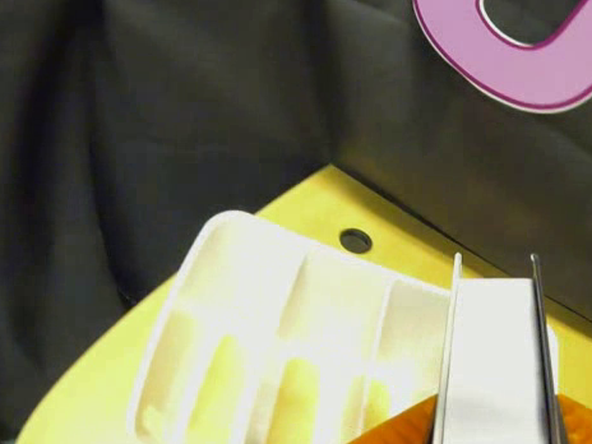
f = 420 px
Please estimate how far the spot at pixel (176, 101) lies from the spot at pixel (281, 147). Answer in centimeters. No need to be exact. The estimated distance from the spot at pixel (281, 147) to the spot at pixel (176, 101) is 20 cm.
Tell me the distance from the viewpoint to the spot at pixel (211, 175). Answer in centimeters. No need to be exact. The camera sees the spot at pixel (211, 175) at a depth of 65 cm.
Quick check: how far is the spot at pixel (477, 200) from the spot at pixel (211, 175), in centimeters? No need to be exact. The vector from the spot at pixel (477, 200) to the spot at pixel (211, 175) has a length of 41 cm.
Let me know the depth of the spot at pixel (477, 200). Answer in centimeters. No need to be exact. The depth of the spot at pixel (477, 200) is 50 cm.
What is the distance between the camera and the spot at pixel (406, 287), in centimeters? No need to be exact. The z-distance from the camera to the spot at pixel (406, 287) is 33 cm.
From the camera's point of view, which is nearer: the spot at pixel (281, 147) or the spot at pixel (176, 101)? Of the two, the spot at pixel (281, 147) and the spot at pixel (176, 101), the one nearest the camera is the spot at pixel (176, 101).
